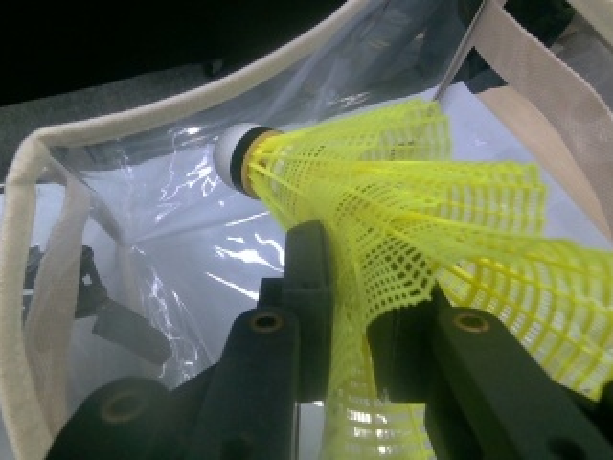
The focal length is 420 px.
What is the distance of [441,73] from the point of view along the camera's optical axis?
27.8 cm

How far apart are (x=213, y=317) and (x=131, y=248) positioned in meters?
0.088

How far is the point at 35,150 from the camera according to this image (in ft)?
0.399

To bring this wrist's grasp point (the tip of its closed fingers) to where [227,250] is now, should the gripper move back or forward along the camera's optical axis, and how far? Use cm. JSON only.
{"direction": "forward", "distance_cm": 21.3}

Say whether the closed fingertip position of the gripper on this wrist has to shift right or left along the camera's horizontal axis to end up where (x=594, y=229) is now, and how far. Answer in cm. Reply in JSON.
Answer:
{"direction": "right", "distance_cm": 24.6}

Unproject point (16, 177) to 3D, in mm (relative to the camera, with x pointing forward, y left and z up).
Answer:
(120, 84, 15)

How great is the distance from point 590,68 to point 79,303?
0.883 ft

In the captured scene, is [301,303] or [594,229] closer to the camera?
[301,303]

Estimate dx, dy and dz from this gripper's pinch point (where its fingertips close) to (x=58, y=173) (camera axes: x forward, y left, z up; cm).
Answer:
(3.5, 9.7, 2.9)

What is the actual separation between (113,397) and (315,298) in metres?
0.037

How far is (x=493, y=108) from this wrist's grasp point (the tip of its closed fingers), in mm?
428

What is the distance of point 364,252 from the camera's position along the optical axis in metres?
0.090

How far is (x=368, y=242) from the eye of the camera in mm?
91

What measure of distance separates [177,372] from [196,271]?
0.075 m

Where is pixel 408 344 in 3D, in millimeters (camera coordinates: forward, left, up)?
(77, -19, -21)

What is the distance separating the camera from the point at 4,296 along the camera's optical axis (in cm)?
12.0

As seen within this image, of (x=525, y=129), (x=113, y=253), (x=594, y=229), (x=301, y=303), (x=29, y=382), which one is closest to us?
(x=301, y=303)

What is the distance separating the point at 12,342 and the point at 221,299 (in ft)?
0.611

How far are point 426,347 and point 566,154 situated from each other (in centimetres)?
44.6

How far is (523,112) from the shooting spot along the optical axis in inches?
18.30

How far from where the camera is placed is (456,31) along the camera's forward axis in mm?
240

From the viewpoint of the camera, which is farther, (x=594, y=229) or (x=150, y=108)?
(x=594, y=229)

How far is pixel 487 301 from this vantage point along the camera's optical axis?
113 mm

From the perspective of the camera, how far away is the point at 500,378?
0.191 feet

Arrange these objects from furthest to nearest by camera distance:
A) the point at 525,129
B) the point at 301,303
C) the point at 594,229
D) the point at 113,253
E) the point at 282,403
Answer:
the point at 525,129, the point at 594,229, the point at 113,253, the point at 301,303, the point at 282,403

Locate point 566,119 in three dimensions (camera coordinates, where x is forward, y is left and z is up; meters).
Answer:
(0.205, -0.129, 0.055)

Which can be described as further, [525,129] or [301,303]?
[525,129]
